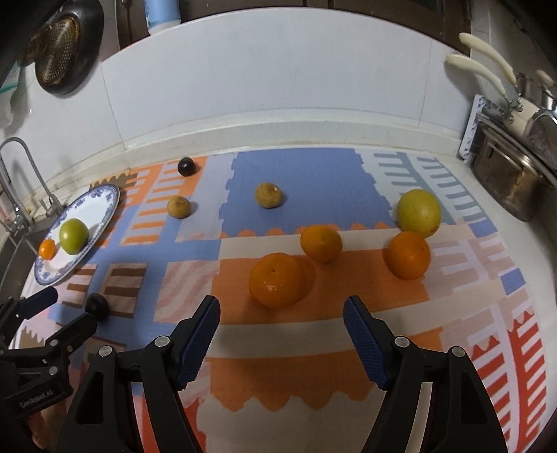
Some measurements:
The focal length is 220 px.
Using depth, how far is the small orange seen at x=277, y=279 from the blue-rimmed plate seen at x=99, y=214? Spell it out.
Three hundred four millimetres

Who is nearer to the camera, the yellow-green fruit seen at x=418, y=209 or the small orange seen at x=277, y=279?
The small orange

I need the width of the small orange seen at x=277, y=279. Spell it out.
Thirty-nine millimetres

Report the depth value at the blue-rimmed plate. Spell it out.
Two hundred forty millimetres

